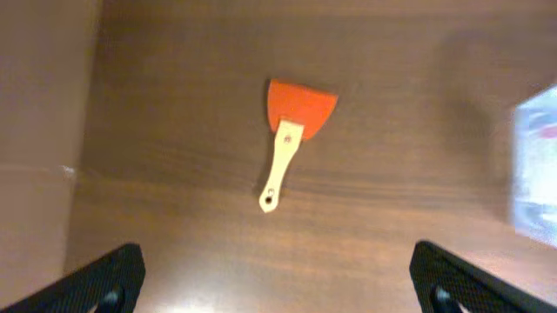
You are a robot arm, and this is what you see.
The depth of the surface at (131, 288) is 8.8 cm.
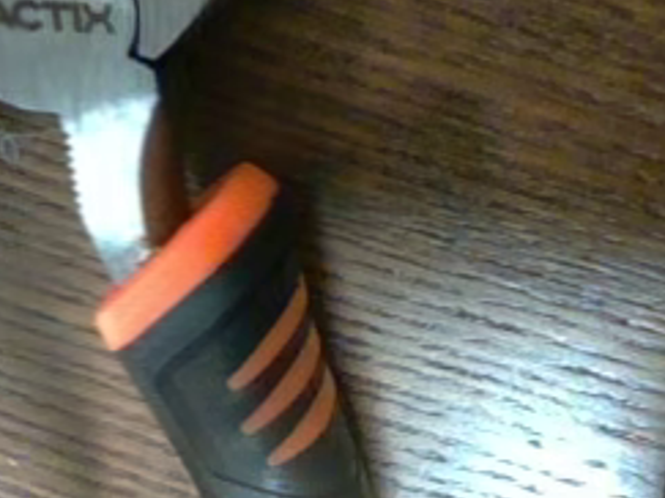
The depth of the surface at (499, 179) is 8.2 cm.
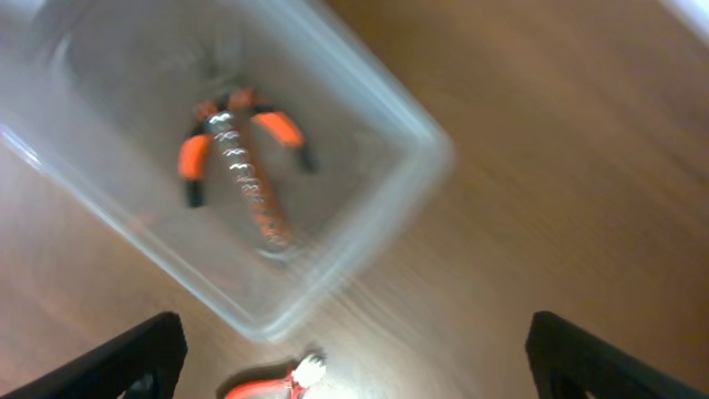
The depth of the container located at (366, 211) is 33.6 cm.
